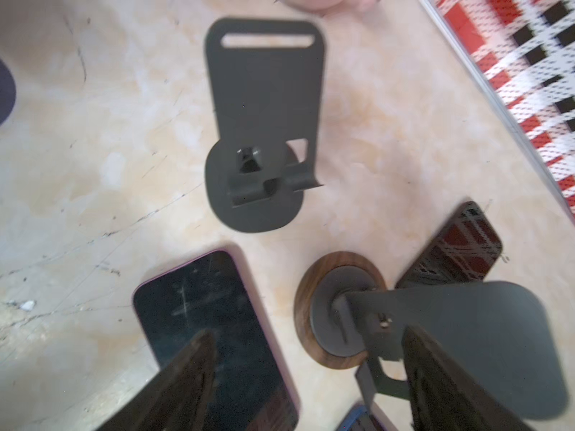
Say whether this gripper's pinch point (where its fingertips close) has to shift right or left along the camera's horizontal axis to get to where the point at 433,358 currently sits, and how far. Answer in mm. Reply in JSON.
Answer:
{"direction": "right", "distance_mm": 37}

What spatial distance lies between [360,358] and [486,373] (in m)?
0.109

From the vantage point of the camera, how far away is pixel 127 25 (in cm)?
19.8

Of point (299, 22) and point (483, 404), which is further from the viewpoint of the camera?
point (299, 22)

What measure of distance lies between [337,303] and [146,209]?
151 mm

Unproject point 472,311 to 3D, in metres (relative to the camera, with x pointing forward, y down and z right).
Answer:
(0.114, 0.045, 0.093)

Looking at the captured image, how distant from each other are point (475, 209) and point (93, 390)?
1.226 ft

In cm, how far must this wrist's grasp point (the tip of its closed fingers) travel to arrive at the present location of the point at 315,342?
11.8

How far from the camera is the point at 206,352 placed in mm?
93

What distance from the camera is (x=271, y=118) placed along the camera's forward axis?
0.424ft

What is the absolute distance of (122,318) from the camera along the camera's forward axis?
0.180 metres

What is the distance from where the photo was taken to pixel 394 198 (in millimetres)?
244

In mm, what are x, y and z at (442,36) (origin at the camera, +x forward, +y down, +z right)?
(288, -215, 199)

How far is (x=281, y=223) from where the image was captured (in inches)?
8.35

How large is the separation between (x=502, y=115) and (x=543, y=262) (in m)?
0.195

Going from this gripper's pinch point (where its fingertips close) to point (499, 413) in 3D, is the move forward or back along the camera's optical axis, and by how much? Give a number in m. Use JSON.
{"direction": "back", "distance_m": 0.042}

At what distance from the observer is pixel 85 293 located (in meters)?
0.176

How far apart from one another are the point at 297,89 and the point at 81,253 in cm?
17.5

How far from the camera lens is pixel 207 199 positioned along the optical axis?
0.658 ft

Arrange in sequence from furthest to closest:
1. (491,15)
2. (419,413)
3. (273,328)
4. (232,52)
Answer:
(491,15)
(273,328)
(232,52)
(419,413)

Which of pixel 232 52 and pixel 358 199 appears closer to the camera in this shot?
pixel 232 52

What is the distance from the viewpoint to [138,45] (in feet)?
0.652

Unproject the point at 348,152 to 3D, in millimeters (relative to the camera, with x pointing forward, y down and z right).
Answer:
(236, -59, 62)

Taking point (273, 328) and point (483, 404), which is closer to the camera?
point (483, 404)

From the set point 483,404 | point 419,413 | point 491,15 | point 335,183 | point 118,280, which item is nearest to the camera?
point 483,404

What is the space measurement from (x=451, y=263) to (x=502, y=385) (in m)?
0.154

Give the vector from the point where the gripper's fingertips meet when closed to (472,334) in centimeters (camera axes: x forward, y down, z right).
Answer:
(2.1, 0.9, 8.6)
